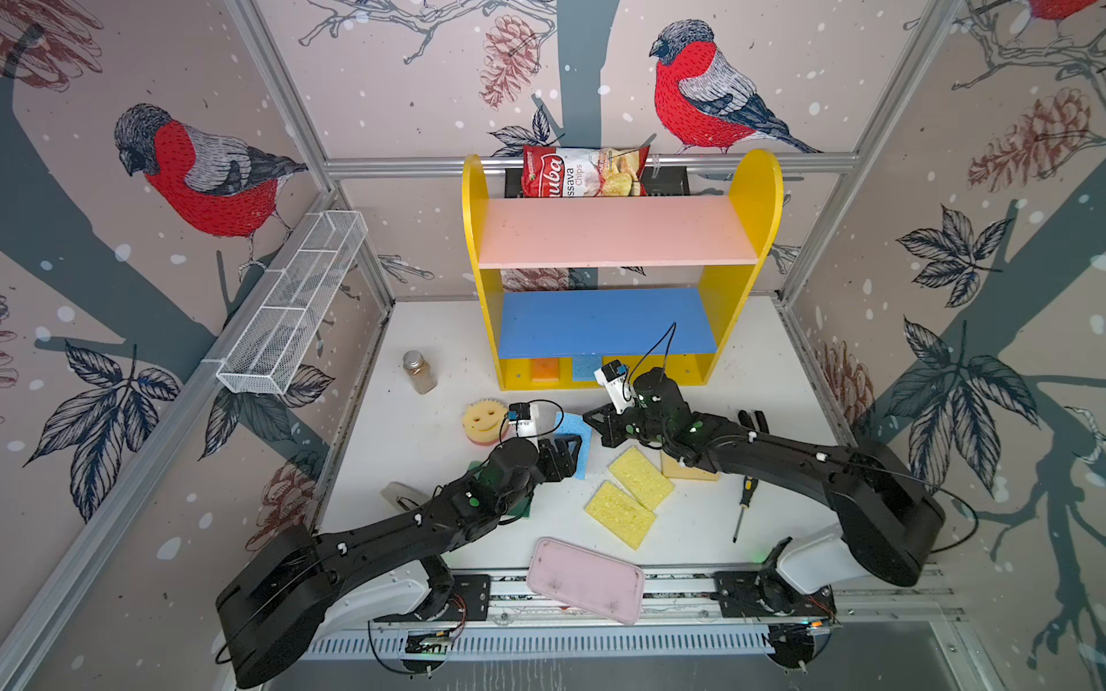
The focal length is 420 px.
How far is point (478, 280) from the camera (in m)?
0.747
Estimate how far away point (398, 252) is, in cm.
116.4
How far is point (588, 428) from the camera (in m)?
0.827
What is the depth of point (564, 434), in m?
0.823
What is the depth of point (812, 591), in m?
0.613
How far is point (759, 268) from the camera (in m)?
0.743
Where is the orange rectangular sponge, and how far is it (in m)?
(544, 370), 1.045 m
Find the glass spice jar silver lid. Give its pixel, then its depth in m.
(423, 376), 0.983 m
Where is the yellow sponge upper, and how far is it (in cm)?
(635, 470), 88.8 cm
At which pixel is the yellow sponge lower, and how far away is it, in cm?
(625, 517), 82.7 cm
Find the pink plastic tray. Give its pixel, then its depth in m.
(557, 570), 0.752 m
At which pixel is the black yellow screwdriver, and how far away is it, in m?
(749, 489), 0.854 m
